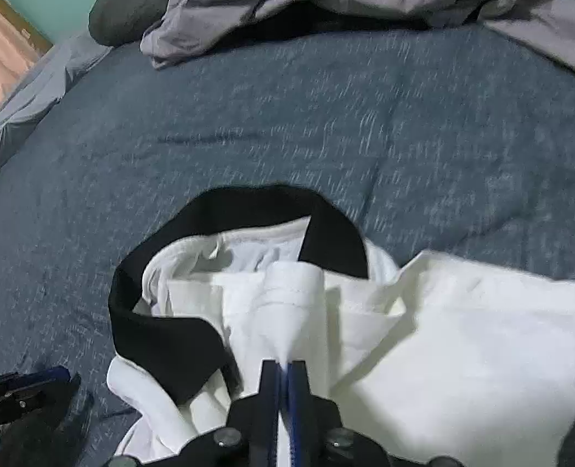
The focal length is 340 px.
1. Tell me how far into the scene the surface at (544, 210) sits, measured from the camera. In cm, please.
16.5 cm
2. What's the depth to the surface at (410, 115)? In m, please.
0.249 m
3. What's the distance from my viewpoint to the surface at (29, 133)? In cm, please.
83.5 cm
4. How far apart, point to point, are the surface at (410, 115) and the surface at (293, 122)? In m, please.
0.102 m
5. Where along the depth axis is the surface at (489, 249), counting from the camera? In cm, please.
16.5 cm
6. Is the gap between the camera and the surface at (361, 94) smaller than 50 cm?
Yes
